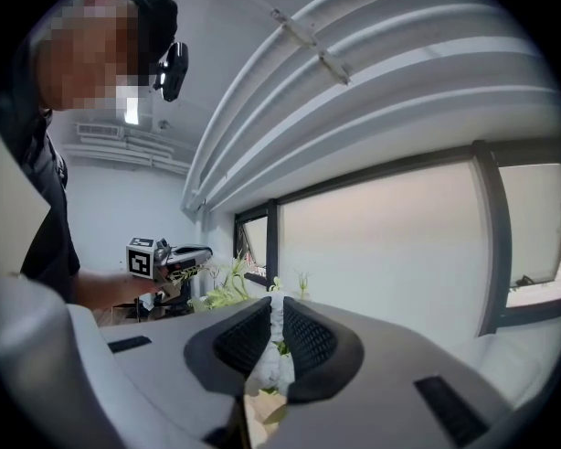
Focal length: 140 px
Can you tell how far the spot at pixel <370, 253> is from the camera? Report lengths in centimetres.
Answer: Approximately 73.4 centimetres.
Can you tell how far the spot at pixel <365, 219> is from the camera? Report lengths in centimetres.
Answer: Approximately 77.6 centimetres.
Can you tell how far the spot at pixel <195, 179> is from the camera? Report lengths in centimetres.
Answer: Approximately 126.0 centimetres.
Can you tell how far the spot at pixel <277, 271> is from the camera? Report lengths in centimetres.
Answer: Approximately 130.3 centimetres.
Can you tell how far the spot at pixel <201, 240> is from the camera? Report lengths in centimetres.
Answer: Approximately 211.5 centimetres.
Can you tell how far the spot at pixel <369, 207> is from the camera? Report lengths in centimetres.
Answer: Approximately 75.9 centimetres.
